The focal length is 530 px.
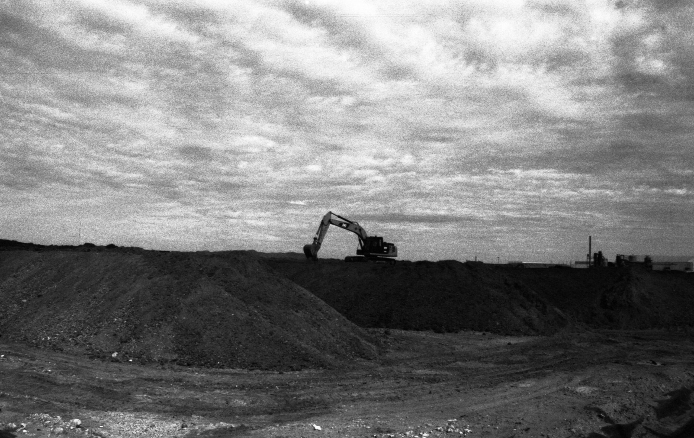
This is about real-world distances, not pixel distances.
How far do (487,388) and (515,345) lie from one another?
30.0 ft

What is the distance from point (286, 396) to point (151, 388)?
133 inches

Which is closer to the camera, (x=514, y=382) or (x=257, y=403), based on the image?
(x=257, y=403)

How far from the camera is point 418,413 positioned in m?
11.9

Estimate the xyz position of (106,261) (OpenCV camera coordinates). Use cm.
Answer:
(-1044, 185, 2284)

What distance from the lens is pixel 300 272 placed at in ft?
132

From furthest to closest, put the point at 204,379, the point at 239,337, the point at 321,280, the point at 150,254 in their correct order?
1. the point at 321,280
2. the point at 150,254
3. the point at 239,337
4. the point at 204,379

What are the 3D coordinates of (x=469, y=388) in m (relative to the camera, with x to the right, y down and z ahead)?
(3.40, 4.69, 14.51)

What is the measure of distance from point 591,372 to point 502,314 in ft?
37.3

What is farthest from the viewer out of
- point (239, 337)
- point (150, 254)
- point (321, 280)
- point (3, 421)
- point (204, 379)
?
point (321, 280)

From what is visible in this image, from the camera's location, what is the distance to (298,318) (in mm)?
19297

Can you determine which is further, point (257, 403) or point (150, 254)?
point (150, 254)

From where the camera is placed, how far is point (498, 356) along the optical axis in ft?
66.0

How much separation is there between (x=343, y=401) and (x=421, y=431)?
2745mm

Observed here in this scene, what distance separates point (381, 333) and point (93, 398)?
13.6 m

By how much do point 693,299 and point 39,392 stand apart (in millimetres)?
38303

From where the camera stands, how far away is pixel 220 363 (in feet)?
52.3

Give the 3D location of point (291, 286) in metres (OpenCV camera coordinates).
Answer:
(-2.31, 2.79, 21.66)

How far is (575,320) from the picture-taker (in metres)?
31.3

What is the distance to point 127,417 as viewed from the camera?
10969 millimetres

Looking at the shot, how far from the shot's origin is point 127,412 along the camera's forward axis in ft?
37.2

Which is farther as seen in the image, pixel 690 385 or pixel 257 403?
pixel 690 385

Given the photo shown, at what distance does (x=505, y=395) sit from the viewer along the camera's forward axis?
1388cm
